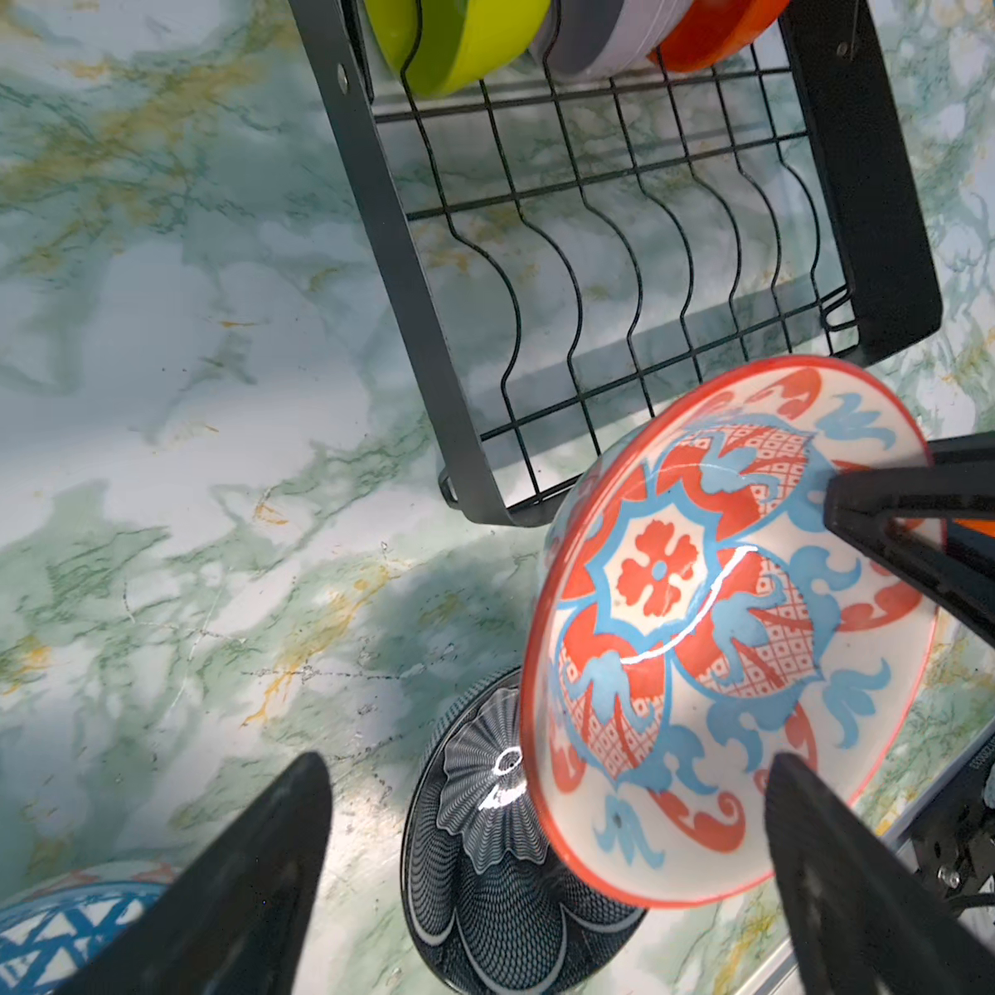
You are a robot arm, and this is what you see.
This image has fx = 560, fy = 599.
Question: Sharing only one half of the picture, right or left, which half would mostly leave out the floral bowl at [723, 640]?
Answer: left

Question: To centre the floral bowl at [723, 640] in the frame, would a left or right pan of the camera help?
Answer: right

